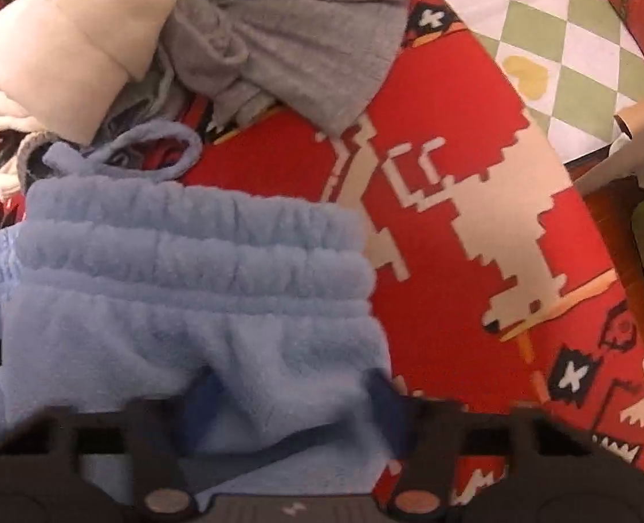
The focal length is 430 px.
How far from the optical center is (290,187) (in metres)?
0.211

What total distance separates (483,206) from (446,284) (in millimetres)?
41

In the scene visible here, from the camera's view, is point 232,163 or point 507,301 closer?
point 507,301

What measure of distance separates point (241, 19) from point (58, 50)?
10.2cm

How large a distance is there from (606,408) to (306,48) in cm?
23.5

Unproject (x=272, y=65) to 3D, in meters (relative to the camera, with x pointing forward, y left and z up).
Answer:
(0.208, 0.025, 0.104)

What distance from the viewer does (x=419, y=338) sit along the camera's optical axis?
0.188 m

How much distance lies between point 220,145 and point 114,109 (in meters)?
0.065

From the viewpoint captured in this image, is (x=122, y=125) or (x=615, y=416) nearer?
(x=615, y=416)

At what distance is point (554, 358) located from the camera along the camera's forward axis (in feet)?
0.563

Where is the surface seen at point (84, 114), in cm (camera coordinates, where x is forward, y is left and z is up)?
(19.0, 12.3, 7.9)

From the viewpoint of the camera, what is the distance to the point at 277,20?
0.207m

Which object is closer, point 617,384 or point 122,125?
point 617,384

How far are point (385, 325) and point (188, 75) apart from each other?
166 mm

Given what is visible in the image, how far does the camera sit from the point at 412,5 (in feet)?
0.679

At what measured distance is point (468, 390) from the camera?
180 millimetres

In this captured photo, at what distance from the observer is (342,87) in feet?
0.676

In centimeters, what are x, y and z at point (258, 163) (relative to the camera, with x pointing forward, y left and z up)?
(21.6, 3.3, 5.1)

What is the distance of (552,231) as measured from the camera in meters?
0.179

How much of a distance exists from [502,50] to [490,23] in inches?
2.83

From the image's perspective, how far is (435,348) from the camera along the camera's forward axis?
7.32 inches
